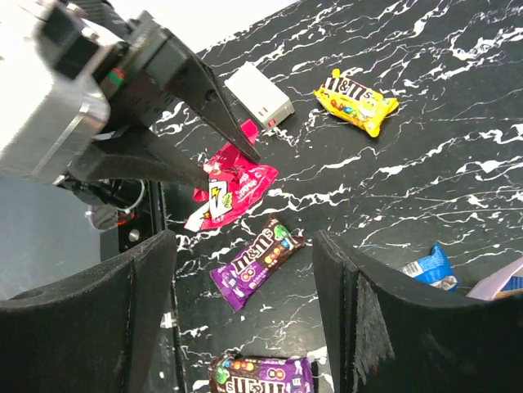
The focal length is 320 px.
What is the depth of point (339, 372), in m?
0.104
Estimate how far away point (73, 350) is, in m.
0.063
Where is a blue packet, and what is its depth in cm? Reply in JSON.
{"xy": [433, 269], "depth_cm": 33.4}
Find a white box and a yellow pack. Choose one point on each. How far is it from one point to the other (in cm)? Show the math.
White box: at (260, 96), depth ~ 49.5 cm
Yellow pack: at (351, 101), depth ~ 44.8 cm
Gap across the image ~ 13.0 cm
Depth gap = 49.5 - 44.8 = 4.7 cm
Distance = sqrt(gap across the image**2 + depth gap**2) = sqrt(13.0**2 + 4.7**2) = 13.8 cm
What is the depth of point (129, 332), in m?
0.091
